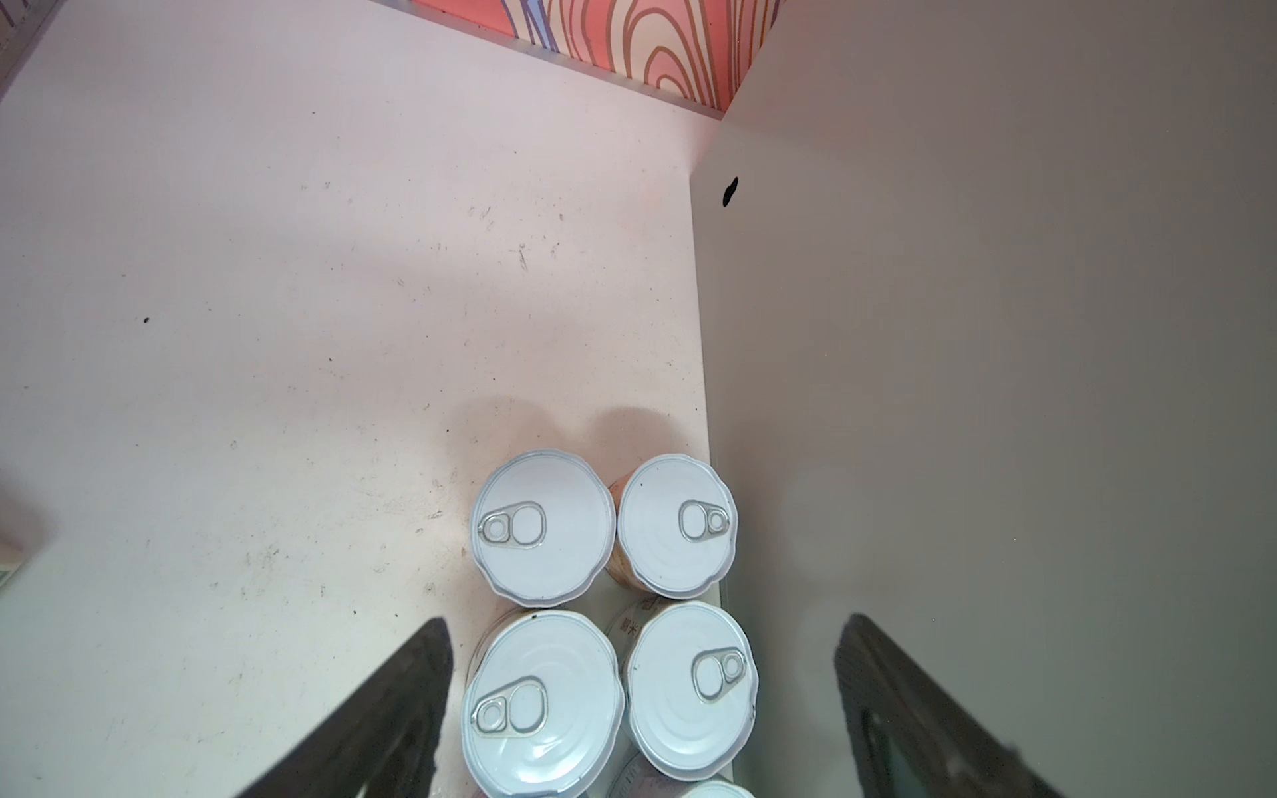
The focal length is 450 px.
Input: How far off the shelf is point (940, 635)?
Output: approximately 16.7 cm
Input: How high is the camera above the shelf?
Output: approximately 30.4 cm
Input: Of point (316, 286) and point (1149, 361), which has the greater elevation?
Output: point (1149, 361)
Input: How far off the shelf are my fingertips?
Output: approximately 20.4 cm
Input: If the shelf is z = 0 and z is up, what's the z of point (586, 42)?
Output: approximately 0.0 cm
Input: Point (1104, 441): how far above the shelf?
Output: approximately 23.0 cm
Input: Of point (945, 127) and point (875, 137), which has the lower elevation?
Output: point (875, 137)
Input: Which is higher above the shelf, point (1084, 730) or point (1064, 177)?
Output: point (1064, 177)
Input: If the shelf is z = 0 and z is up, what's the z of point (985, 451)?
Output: approximately 19.9 cm
